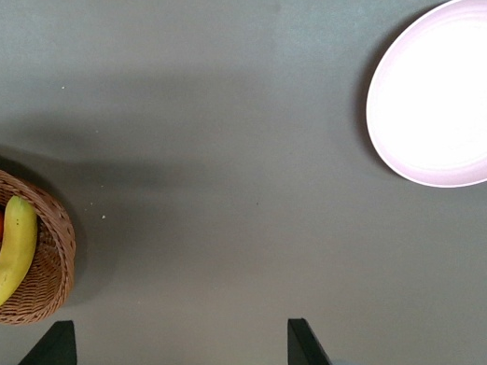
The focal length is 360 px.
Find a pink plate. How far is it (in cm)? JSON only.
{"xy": [434, 97], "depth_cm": 39.3}
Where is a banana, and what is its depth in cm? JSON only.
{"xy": [20, 235], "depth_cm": 47.5}
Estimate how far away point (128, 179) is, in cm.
48.5
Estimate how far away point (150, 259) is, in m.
0.526
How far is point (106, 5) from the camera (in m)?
0.410
